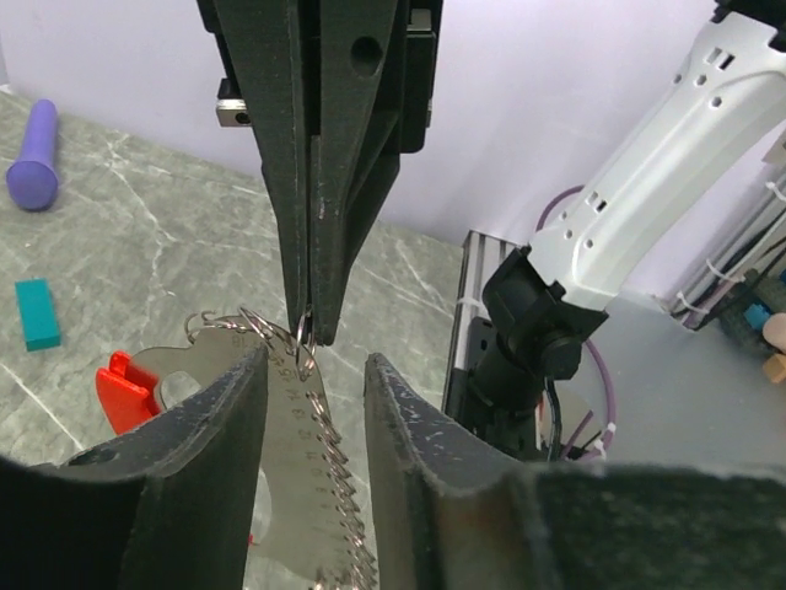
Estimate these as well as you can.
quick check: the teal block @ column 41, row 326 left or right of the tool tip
left
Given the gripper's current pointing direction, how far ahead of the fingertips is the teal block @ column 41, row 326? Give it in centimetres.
about 17.6cm
